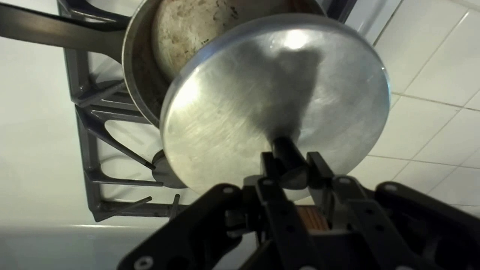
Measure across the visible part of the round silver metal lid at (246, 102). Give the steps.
Physical size ≈ 14.1 cm
Edges: (161, 114), (388, 83)
Size in pixels = √((388 − 161)² + (114 − 83)²) = 229 px
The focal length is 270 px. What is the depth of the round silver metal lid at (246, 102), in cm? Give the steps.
Depth = focal length × physical size / size in pixels = 270 × 14.1 / 229 = 16.6 cm
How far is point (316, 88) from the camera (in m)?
0.164
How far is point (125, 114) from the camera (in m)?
0.327
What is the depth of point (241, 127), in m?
0.174
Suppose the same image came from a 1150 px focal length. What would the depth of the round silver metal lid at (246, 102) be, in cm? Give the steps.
Depth = focal length × physical size / size in pixels = 1150 × 14.1 / 229 = 70.8 cm
